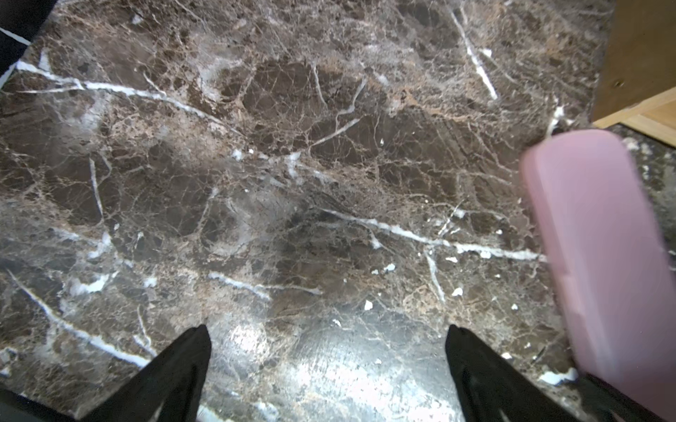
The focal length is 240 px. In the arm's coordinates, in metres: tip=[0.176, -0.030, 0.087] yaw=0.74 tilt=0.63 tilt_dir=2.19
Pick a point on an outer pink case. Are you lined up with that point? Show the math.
Outer pink case: at (602, 238)
Going straight down, the gripper lands at: (323, 296)
Offset right in the image ≈ 0.222 m
Offset up in the image ≈ 0.038 m
Image right, in the arm's axes = (cos(yaw), sin(yaw)) = (cos(0.74), sin(0.74)) = (0.738, 0.674)
Image up, in the arm's axes = (-sin(yaw), cos(yaw)) = (-0.674, 0.738)
Move = offset right * image right + offset up * image up = 0.222 * (0.738, 0.674) + 0.038 * (-0.674, 0.738) = (0.138, 0.178) m
New position = tip + move = (0.176, -0.030) + (0.138, 0.178) = (0.314, 0.148) m
Length of the move = sqrt(0.138^2 + 0.178^2) = 0.225 m
Lined up (within 0.02 m)? 0.225 >= 0.02, so no
